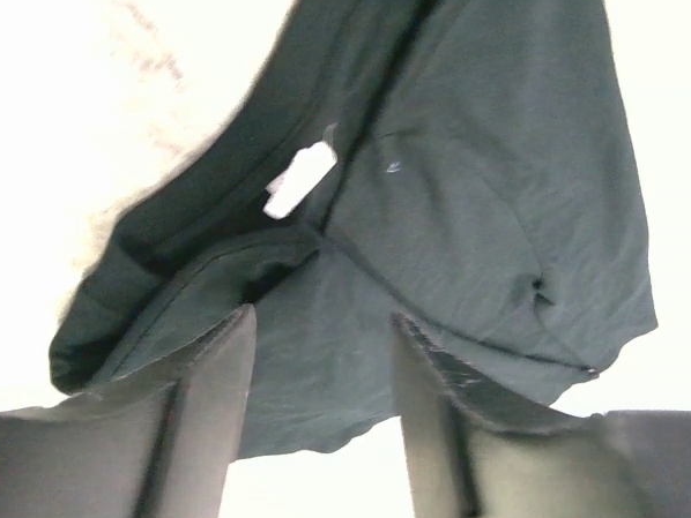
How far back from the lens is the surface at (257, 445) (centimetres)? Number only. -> 32.8
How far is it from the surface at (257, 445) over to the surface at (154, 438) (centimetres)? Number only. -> 28.3
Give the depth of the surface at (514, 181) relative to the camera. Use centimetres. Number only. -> 26.0
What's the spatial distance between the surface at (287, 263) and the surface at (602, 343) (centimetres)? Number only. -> 56.6
